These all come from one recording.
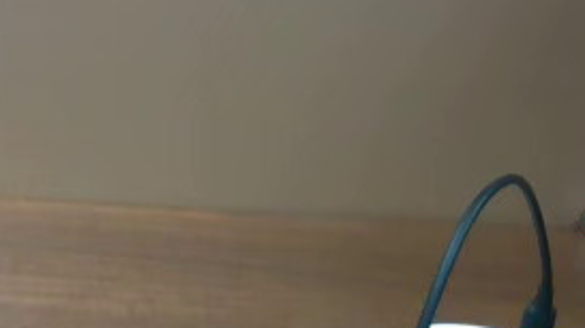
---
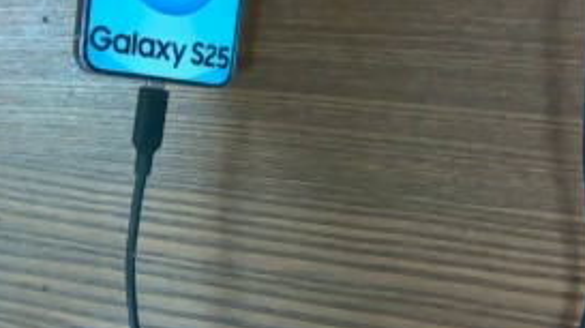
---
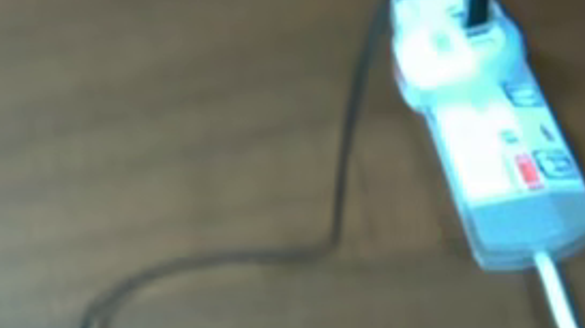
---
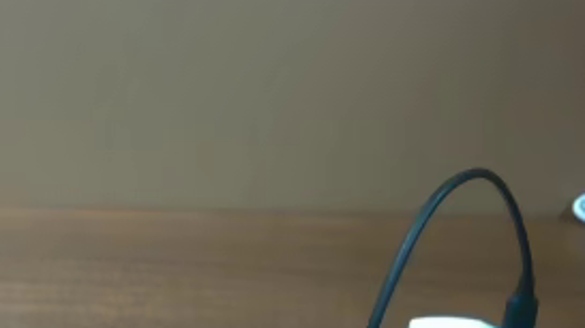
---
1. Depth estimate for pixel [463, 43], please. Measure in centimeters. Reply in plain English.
61.2 cm, roughly.
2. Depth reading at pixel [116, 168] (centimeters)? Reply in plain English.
Approximately 61.7 cm.
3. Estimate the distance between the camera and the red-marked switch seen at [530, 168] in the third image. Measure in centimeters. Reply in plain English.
Close to 42.8 cm.
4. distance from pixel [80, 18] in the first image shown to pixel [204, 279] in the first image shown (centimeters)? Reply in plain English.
It comes to 24.2 cm.
